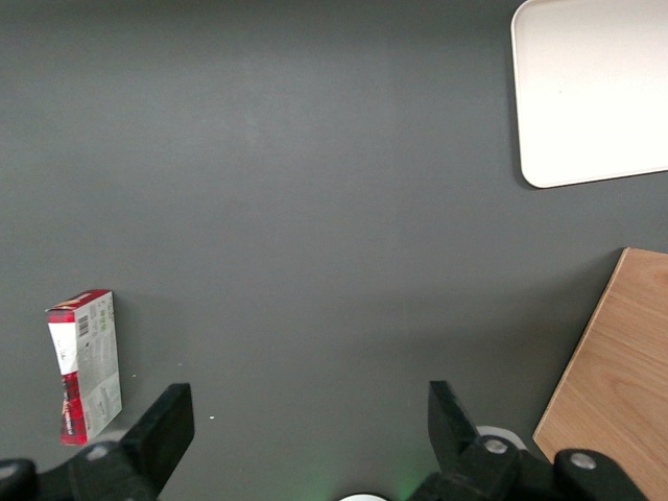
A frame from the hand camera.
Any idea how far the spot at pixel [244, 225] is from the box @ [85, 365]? About 314mm.
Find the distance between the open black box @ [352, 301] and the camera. Open black box not found.
